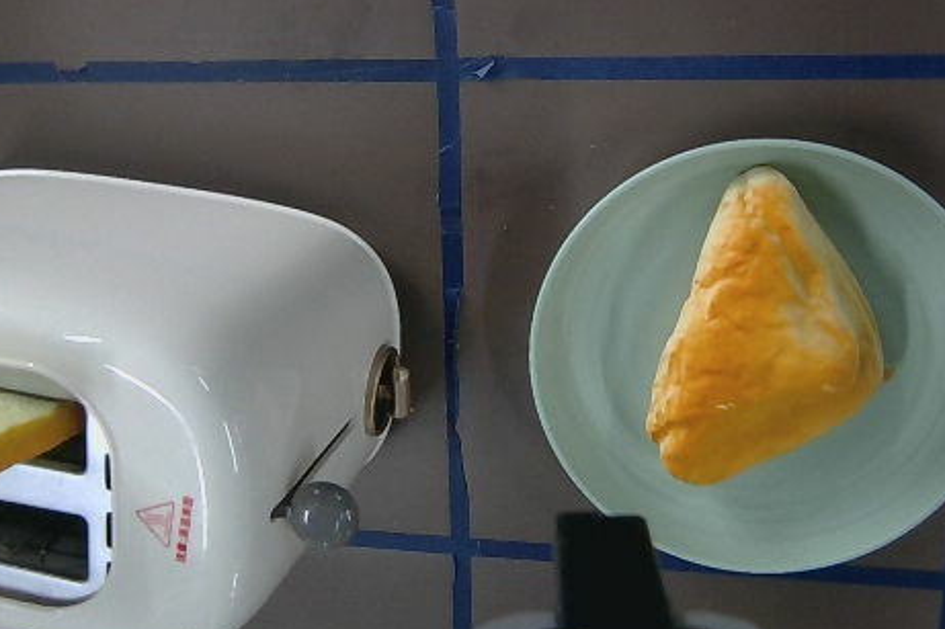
Checking: how far is the grey lever knob from my camera right now?

33 centimeters

Planning a pinch grasp: is the grey lever knob narrower than the 5.7 centimeters finger gap?

yes

